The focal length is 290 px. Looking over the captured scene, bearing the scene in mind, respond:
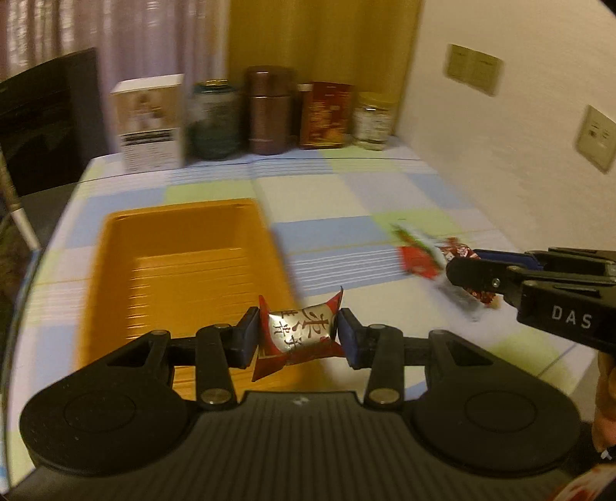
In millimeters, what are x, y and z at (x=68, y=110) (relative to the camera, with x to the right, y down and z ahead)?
(-602, -347, 506)

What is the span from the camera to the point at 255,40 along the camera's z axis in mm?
529

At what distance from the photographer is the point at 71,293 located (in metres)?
0.296

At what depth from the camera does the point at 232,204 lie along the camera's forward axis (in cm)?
37.3

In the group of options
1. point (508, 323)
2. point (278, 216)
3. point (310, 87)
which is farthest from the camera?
point (310, 87)

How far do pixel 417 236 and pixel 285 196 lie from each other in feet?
0.781

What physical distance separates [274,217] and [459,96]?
1.742 ft

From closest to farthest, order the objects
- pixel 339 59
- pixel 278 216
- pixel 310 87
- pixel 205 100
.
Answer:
pixel 278 216
pixel 205 100
pixel 310 87
pixel 339 59

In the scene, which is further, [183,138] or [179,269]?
[183,138]

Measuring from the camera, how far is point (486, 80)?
1.480ft

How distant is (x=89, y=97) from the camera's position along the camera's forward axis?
600 mm

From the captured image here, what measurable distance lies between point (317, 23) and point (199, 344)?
2.353 ft

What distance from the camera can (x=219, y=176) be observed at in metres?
0.546

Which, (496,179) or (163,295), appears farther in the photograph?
(496,179)

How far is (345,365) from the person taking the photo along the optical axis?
287 millimetres

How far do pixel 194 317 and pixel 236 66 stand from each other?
1.805 ft

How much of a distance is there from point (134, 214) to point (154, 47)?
1.251 metres

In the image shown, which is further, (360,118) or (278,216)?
(360,118)

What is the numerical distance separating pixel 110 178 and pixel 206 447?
0.626 meters

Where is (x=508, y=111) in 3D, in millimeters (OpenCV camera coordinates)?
(429, -272, 428)

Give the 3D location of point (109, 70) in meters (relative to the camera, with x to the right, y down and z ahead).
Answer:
(-0.948, -0.861, 1.000)

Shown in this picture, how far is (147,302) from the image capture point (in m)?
0.313

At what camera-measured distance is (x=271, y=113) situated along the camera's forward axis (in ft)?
1.877
